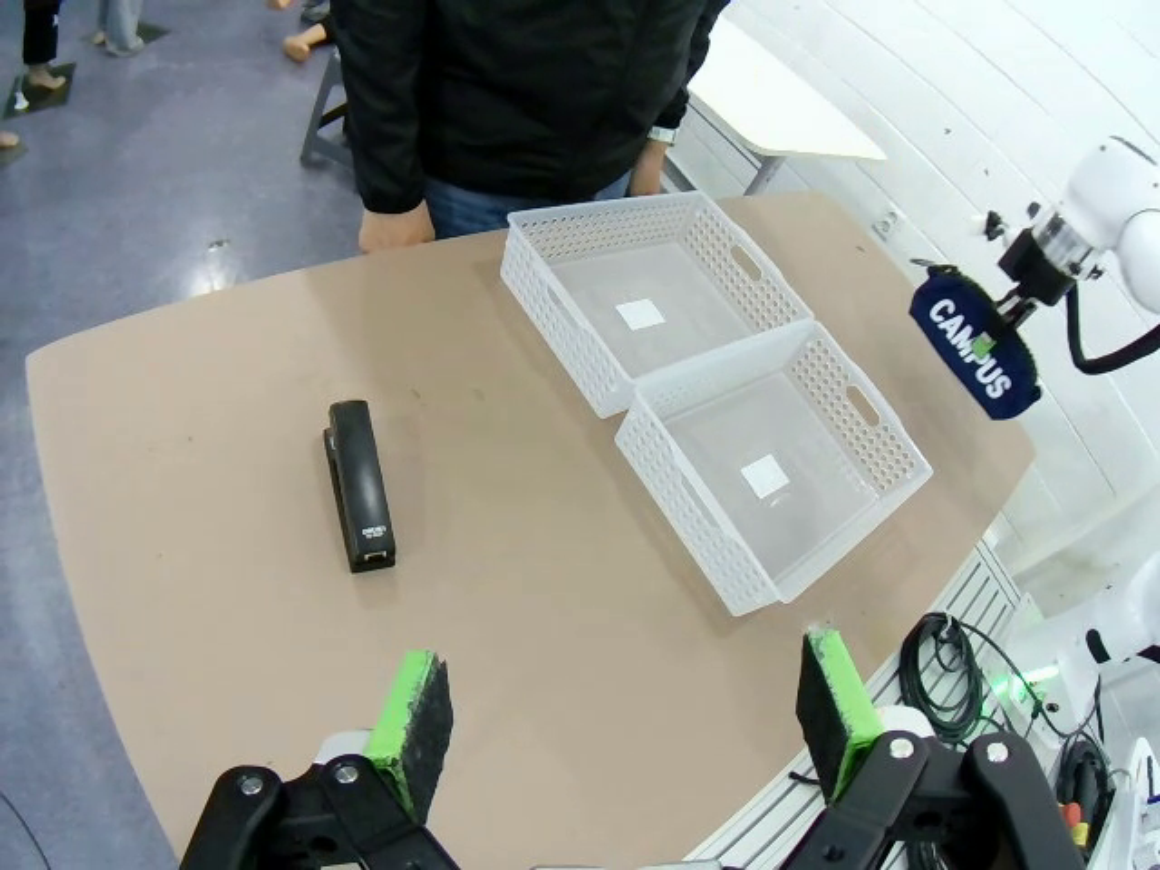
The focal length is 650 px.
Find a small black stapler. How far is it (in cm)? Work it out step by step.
Position in the image: (352, 454)
Edges: (341, 404), (374, 567)
Apparent span = √((374 − 341)² + (567 − 404)²) = 166 px
Real span ≈ 11.7 cm
Distance = focal length × real span / apparent span = 650 × 11.7 / 166 = 45.8 cm
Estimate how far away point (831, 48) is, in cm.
190.2
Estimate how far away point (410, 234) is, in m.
0.68
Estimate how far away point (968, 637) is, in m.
0.85
